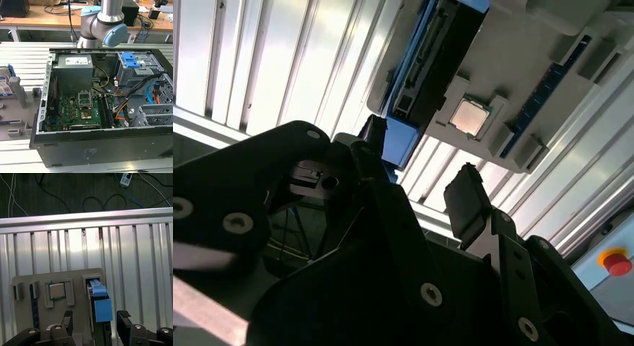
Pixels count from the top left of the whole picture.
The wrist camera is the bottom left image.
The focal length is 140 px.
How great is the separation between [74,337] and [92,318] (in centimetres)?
17.7

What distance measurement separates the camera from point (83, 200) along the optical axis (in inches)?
46.65

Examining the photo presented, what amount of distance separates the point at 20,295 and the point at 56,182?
3.749ft

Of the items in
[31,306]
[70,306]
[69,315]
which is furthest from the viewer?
[70,306]

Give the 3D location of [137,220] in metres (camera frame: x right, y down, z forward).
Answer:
(0.119, -0.092, 0.337)

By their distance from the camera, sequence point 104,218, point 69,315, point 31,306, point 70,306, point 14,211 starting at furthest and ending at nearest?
point 14,211, point 104,218, point 70,306, point 31,306, point 69,315

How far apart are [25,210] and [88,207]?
20.60 inches

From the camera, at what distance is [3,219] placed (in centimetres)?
32.9

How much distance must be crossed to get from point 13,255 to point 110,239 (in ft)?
0.749

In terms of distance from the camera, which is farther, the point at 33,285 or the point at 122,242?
the point at 122,242

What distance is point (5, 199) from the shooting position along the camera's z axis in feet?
3.883

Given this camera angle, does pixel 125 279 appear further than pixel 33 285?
Yes

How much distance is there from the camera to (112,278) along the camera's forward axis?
335mm

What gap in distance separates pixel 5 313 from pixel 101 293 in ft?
0.883

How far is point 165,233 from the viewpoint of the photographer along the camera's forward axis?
34.0 cm

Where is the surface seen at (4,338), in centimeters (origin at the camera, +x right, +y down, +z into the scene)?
(-19.0, 18.2, 32.3)

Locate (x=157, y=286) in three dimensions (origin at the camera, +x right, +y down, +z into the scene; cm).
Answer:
(16.8, 6.4, 33.5)

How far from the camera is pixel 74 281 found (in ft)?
1.049

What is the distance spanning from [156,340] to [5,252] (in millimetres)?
339

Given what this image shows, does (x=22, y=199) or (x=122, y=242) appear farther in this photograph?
(x=22, y=199)

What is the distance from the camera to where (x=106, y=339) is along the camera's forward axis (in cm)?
17.4

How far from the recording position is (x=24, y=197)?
118.4 cm

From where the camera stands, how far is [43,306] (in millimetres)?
318
